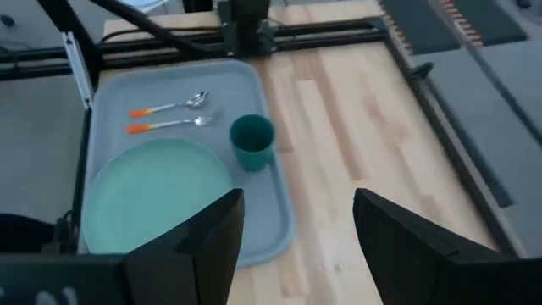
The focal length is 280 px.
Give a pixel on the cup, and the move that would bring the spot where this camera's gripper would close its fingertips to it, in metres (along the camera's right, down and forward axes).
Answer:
[252, 139], offset (-0.050, -0.047, 0.424)

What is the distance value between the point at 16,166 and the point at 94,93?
1014mm

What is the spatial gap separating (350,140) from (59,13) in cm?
61.8

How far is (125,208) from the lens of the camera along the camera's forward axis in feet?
1.619

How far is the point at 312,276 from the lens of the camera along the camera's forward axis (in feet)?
1.526

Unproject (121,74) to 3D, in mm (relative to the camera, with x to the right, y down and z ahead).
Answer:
(-354, -185, 633)

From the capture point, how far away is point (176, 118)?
593mm

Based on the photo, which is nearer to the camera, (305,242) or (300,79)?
(305,242)

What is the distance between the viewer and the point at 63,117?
1368 millimetres

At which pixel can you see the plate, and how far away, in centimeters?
[161,195], 51.0 centimeters

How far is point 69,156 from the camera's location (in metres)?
1.273

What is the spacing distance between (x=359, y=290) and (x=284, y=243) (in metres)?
0.148

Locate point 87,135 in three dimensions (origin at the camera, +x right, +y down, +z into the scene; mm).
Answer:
(-393, -40, 572)

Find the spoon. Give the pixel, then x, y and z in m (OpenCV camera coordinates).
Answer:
(169, 105), at (-0.230, -0.108, 0.606)

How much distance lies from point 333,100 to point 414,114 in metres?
0.196

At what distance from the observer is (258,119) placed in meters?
0.498

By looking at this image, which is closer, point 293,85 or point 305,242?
point 305,242

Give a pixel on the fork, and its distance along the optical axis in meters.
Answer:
(169, 124), 0.583 meters

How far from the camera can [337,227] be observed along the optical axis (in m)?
0.508

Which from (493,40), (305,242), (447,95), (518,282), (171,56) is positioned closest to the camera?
(518,282)

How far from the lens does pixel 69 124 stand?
4.434 feet
